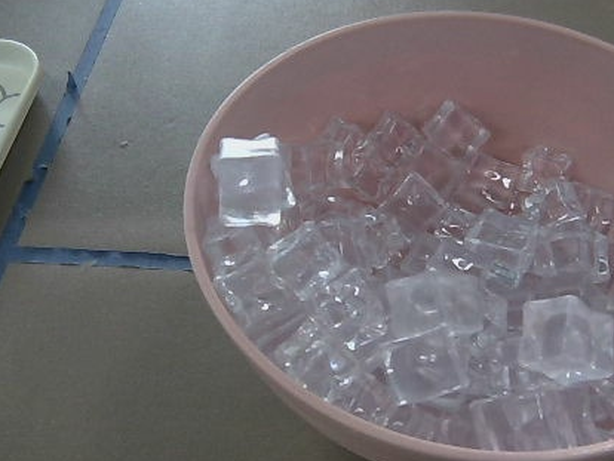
For this image, determine the depth of pixel (114, 323). (Unit: centimetres) Digits only.
32.2
What's the range from the camera to pixel (413, 211) in centimetres? Digits only.
29.6
how far away is pixel (344, 420) from the camera in this shot
(Unit: centimetres) Digits only.
18.5
